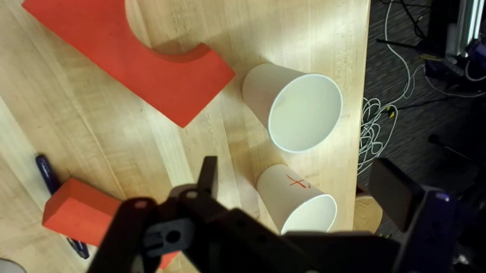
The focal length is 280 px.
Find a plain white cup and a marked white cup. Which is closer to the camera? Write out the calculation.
Plain white cup: pixel (292, 108), depth ≈ 27.4 cm
Marked white cup: pixel (296, 201), depth ≈ 32.0 cm
Compare the depths: 27.4 < 32.0
Answer: plain white cup
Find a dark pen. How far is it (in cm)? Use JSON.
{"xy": [47, 172], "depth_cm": 26.8}
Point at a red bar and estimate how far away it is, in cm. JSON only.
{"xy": [79, 220], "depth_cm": 25.9}
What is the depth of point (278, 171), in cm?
37.4
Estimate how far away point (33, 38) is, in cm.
22.7
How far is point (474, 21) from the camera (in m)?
0.533
